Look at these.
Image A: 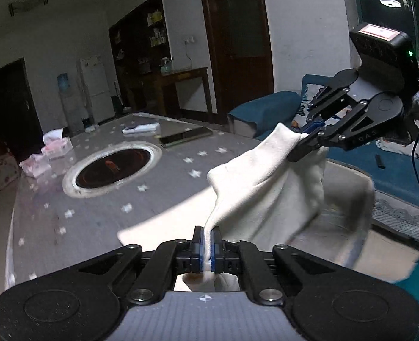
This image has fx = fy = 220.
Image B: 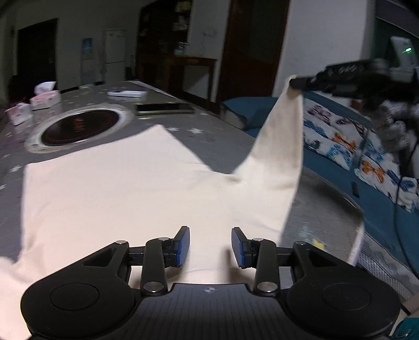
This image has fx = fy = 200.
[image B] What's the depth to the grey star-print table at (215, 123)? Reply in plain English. The grey star-print table at (215, 123) appears at a camera distance of 0.5 meters.
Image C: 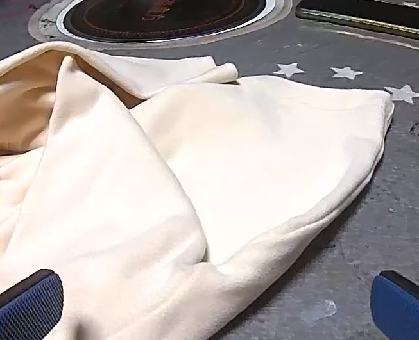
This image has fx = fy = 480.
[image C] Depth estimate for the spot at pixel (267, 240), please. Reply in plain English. The spot at pixel (267, 240) is at a depth of 0.2 meters.
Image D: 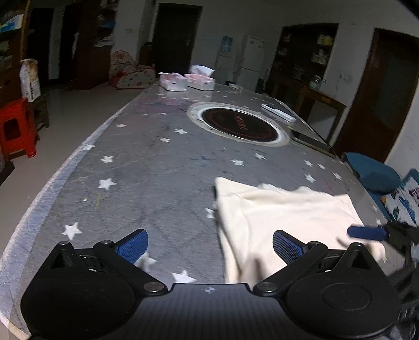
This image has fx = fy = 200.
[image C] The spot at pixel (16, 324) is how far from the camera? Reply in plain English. The depth of the spot at pixel (16, 324) is 0.1 meters.
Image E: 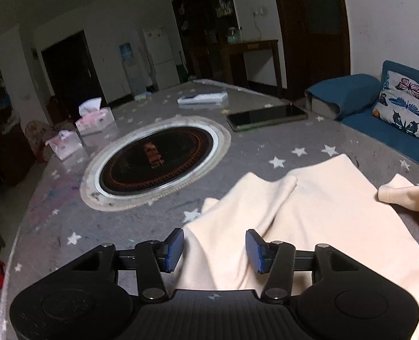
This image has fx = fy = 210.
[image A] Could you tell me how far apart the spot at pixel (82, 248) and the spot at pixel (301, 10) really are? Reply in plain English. The distance from the spot at pixel (82, 248) to the spot at pixel (301, 10) is 2.2 meters.
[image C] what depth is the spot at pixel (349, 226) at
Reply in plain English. The distance from the camera to the spot at pixel (349, 226) is 0.2 meters.
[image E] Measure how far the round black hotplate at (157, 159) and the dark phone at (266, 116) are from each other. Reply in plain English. The vector from the round black hotplate at (157, 159) to the dark phone at (266, 116) has a length of 0.2 meters.
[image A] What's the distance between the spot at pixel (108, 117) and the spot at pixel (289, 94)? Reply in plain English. A string stretched from the spot at pixel (108, 117) to the spot at pixel (289, 94) would measure 3.9 meters.
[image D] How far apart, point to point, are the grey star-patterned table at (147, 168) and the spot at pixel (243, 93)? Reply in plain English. A string stretched from the grey star-patterned table at (147, 168) to the spot at pixel (243, 93) would measure 0.8 meters.
